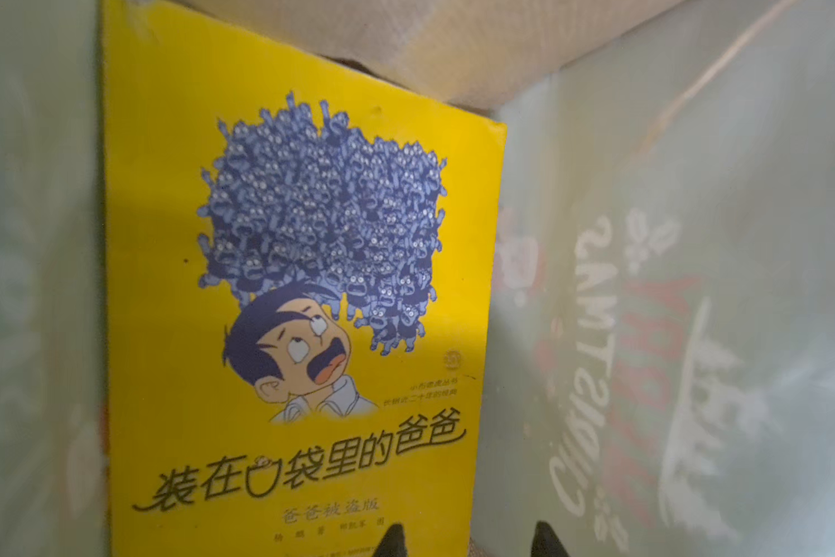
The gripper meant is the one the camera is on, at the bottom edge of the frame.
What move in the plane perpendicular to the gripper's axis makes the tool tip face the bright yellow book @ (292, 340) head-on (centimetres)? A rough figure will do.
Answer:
7 centimetres to the left, 2 centimetres up
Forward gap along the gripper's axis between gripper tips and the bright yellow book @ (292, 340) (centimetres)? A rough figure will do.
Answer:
7 centimetres
